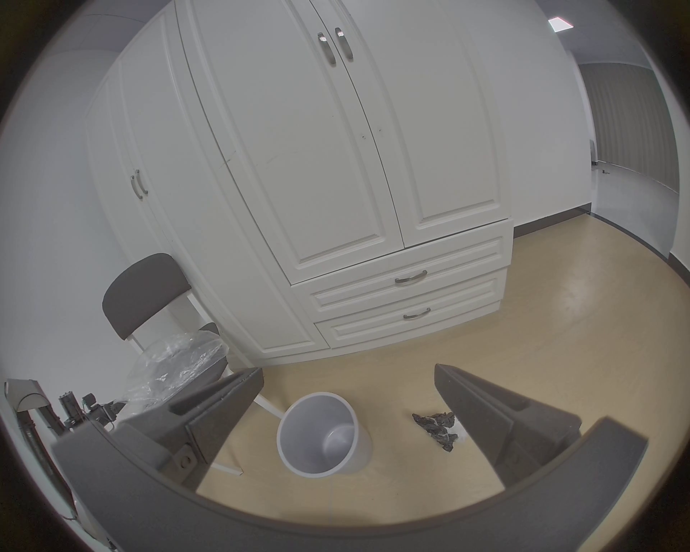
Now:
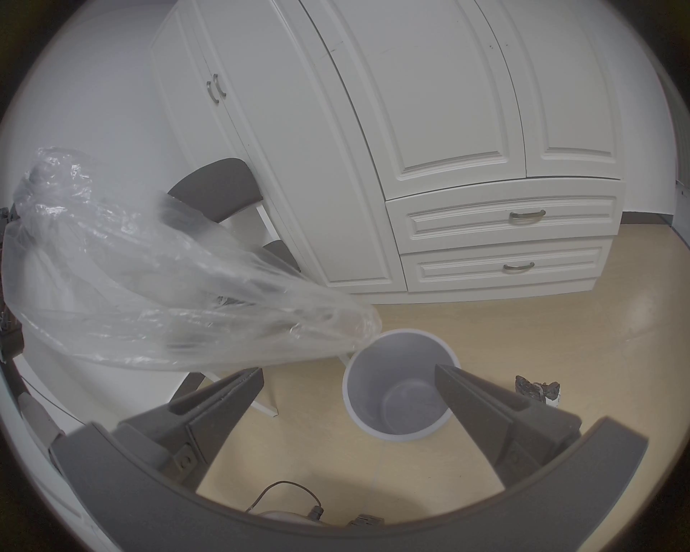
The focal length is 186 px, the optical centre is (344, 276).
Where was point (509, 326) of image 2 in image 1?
[420, 362]
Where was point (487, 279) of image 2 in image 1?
[393, 327]
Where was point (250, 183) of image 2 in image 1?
[178, 276]
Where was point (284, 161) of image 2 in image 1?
[204, 257]
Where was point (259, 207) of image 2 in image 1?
[189, 295]
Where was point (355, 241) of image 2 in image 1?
[275, 316]
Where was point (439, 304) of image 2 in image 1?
[360, 352]
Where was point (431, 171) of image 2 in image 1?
[322, 259]
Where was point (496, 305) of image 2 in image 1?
[409, 344]
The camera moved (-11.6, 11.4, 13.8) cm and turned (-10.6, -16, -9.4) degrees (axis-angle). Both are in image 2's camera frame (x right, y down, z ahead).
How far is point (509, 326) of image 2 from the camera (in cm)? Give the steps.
Match in image 1: (420, 362)
Lens distortion: too large to triangulate
Depth by eye ≈ 49.2 cm
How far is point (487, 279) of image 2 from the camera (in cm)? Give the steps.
Match in image 1: (393, 327)
Lens distortion: too large to triangulate
Depth by eye ≈ 54.1 cm
